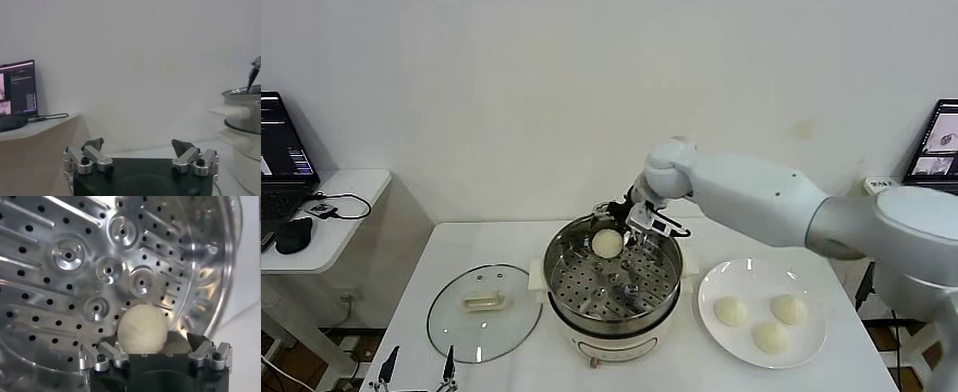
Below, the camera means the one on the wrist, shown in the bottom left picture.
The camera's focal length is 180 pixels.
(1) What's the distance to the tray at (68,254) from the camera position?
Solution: 20.6 centimeters.
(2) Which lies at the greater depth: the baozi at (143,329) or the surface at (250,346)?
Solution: It would be the surface at (250,346).
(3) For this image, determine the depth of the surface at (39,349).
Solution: Looks like 21.5 centimeters.
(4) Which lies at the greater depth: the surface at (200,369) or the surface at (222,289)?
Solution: It's the surface at (222,289).
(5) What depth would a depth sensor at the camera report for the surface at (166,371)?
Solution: About 13.6 centimeters.
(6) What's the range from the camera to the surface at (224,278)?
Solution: Its depth is about 23.0 centimeters.
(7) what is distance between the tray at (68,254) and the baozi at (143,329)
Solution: Roughly 13.3 centimeters.
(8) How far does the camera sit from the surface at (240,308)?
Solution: That's 60.6 centimeters.
